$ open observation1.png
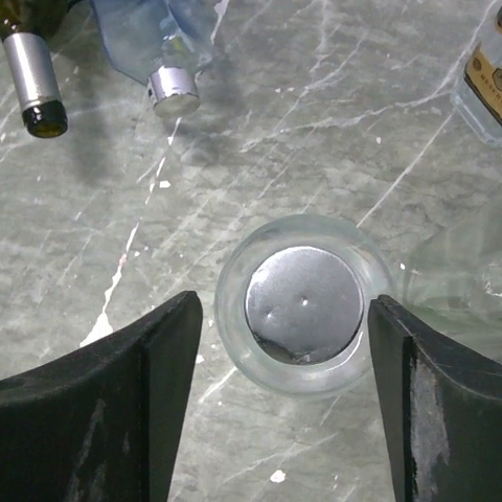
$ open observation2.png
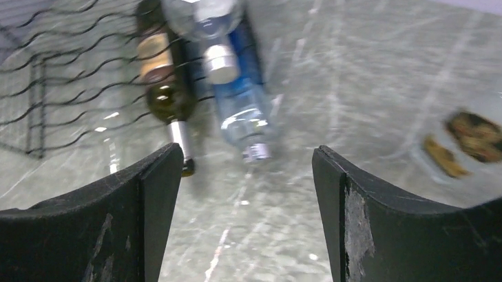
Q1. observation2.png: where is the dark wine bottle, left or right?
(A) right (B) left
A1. (B) left

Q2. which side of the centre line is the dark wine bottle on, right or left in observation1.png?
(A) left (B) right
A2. (A) left

